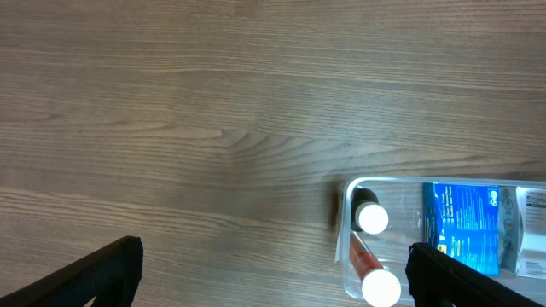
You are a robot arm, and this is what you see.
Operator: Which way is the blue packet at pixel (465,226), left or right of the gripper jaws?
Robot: Right.
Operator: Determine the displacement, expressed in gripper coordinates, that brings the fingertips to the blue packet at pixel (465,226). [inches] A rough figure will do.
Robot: Right: 9 in, down: 6 in and forward: 8 in.
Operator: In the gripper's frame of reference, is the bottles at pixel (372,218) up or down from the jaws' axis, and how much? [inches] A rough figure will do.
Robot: Down: 4 in.
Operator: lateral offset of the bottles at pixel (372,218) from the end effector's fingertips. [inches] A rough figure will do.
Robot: Right: 4 in.
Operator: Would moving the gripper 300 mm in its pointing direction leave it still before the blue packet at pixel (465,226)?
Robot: No.
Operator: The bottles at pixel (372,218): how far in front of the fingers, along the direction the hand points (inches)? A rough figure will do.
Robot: 6 in.
